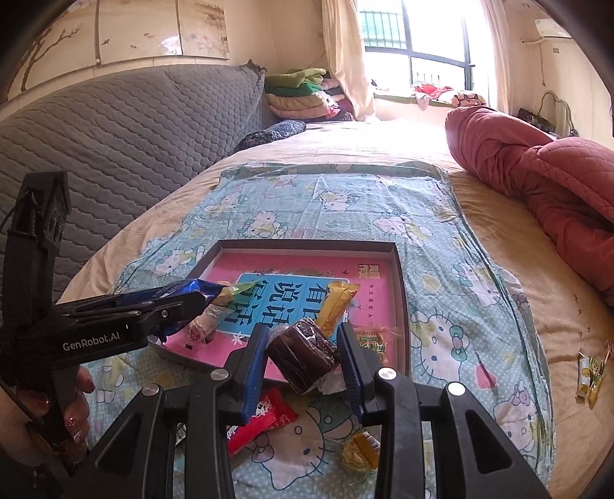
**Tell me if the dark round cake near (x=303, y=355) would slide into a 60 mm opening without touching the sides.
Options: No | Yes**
Yes

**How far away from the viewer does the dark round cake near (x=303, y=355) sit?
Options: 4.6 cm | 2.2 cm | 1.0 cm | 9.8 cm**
9.8 cm

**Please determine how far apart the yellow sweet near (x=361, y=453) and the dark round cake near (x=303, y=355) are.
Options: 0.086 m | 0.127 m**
0.127 m

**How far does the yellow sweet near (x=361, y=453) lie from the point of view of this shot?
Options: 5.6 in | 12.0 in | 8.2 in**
5.6 in

